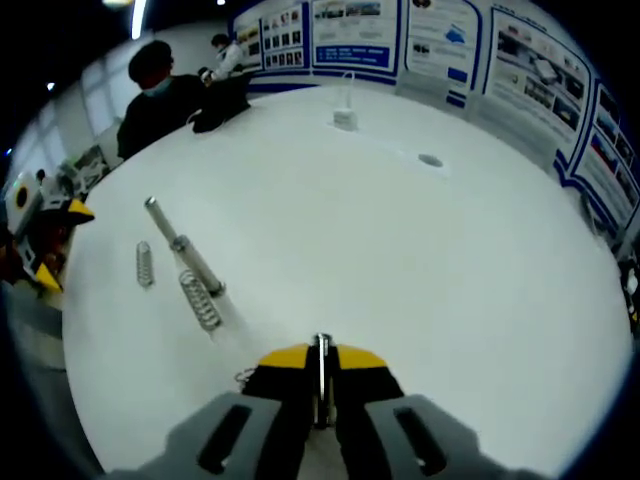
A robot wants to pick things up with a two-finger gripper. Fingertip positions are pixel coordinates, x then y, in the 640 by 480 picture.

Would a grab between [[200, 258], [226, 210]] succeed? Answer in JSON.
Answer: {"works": false, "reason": "finger_hits_object"}

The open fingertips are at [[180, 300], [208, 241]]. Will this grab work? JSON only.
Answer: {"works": true}

